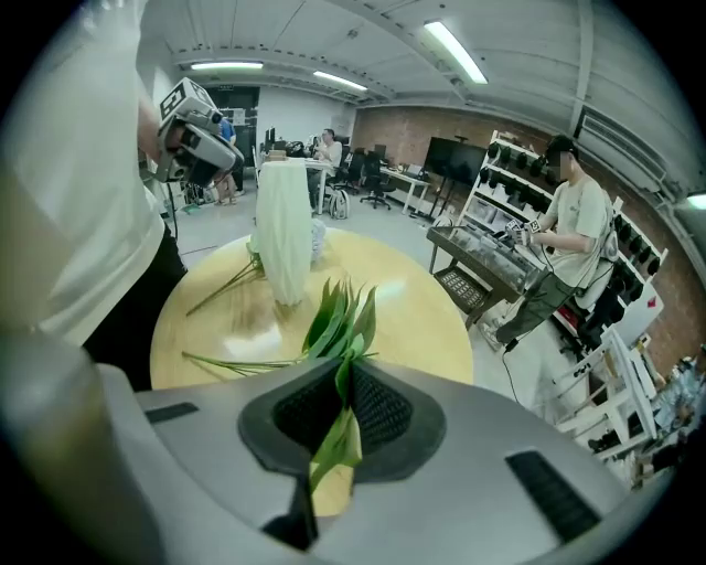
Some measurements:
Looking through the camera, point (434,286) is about 0.39 metres away.
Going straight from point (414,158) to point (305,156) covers 2.45 metres.
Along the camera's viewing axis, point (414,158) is 3.26 metres out.
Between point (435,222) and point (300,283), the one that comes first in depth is point (300,283).
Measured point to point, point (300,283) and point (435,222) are 2.90 metres apart.
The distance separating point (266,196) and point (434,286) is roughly 0.40 metres.
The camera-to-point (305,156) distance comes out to 2.69 metres.
